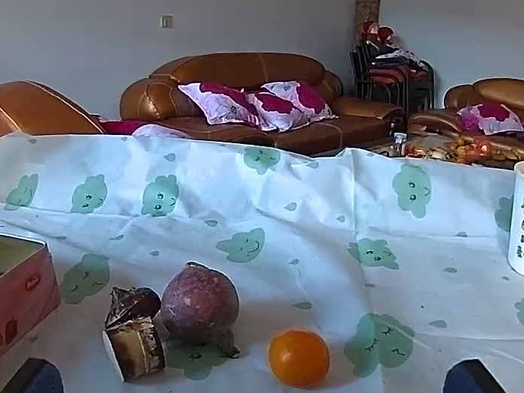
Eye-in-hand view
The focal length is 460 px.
I want to know how far the purple fruit at (199, 310) is from the camera. I need it in millimeters.
=> The depth is 274 mm.
Give your best guess for how wide the purple fruit at (199, 310) is. I need it in millimeters.
=> 48 mm
